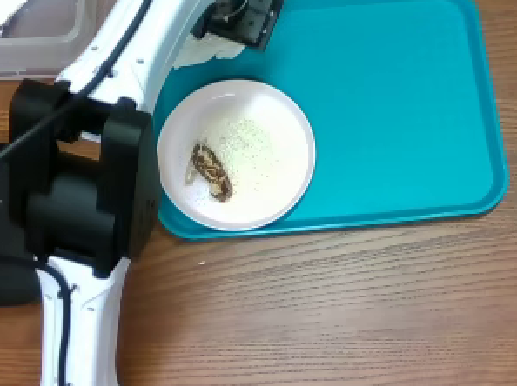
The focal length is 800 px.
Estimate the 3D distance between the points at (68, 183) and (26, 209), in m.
0.035
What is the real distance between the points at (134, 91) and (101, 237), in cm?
10.5
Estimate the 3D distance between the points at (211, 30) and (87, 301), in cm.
33.7
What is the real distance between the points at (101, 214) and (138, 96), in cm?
8.7
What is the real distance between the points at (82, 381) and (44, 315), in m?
0.067
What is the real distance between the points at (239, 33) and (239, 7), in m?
0.031
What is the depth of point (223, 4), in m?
0.760
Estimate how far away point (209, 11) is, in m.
0.783
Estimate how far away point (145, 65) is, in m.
0.546
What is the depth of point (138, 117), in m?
0.515
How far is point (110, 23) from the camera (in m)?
0.565
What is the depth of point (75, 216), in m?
0.548
